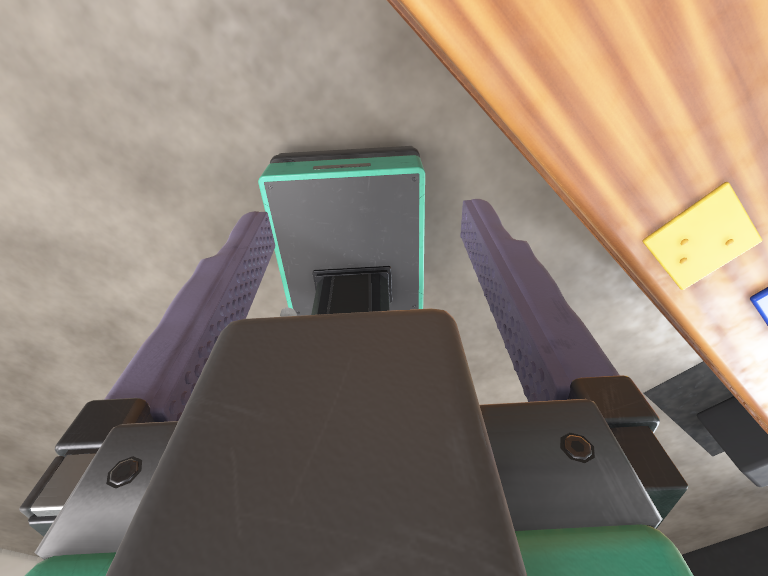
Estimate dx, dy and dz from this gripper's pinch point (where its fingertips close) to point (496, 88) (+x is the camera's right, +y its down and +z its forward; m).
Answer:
(0.104, -0.144, 0.167)

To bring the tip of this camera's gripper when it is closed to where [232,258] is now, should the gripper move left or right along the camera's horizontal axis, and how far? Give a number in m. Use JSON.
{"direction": "left", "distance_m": 0.043}

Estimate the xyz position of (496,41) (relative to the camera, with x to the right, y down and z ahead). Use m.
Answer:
(0.091, -0.199, 0.313)

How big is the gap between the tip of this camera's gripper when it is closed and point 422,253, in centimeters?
88.0

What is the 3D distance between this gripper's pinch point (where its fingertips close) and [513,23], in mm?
254

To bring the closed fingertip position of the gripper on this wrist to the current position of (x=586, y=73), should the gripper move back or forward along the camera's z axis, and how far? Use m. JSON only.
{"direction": "forward", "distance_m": 0.162}

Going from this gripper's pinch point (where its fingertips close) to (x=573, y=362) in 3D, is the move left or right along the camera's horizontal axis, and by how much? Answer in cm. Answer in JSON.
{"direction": "right", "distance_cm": 4.8}

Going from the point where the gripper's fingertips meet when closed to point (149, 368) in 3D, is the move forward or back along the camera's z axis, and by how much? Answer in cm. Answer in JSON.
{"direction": "back", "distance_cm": 7.8}

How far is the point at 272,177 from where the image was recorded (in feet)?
2.977

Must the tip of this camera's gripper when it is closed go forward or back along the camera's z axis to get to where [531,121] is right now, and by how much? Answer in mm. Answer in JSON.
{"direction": "forward", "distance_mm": 183}

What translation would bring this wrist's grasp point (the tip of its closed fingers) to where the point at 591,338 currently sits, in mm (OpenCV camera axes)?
(56, 39, -76)

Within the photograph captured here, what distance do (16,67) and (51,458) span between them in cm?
186.9

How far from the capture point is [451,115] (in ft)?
3.495

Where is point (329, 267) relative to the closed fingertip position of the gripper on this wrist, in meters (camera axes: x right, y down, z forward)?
(-0.141, -0.028, 0.887)

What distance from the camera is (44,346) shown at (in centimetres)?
151.2

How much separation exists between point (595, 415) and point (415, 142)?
44.53 inches

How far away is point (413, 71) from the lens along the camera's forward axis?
100.1 centimetres

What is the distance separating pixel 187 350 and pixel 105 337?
1745 mm

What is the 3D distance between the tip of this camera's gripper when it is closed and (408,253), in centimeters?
87.4

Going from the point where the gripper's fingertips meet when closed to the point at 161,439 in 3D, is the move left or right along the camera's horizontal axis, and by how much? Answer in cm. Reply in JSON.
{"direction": "left", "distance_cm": 2.8}
